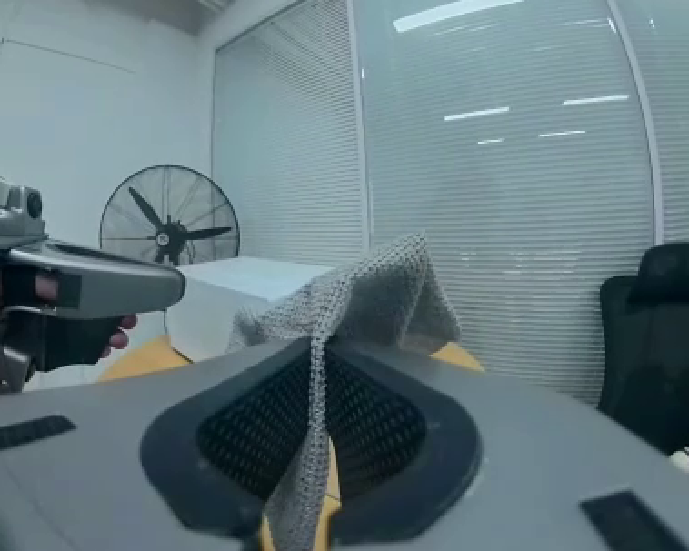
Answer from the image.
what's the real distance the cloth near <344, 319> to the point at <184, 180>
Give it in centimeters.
Approx. 143.0cm
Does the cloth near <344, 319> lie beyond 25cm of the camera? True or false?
False
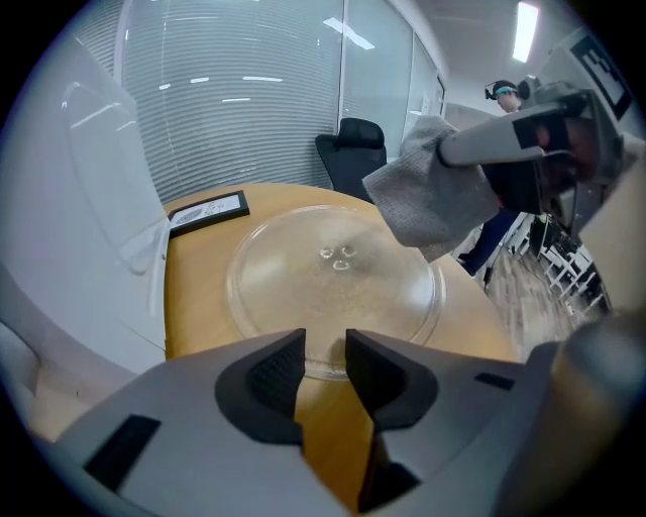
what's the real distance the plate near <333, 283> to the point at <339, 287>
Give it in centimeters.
Approx. 0.8cm
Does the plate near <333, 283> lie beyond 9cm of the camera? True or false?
True
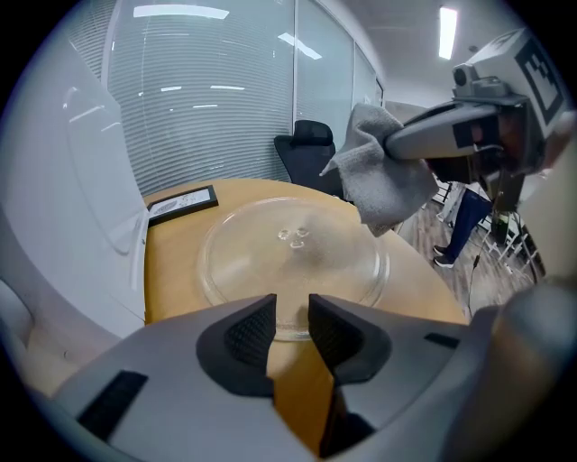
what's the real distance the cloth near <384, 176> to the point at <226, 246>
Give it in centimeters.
Approx. 19.4cm
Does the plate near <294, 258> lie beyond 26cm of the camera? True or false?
False
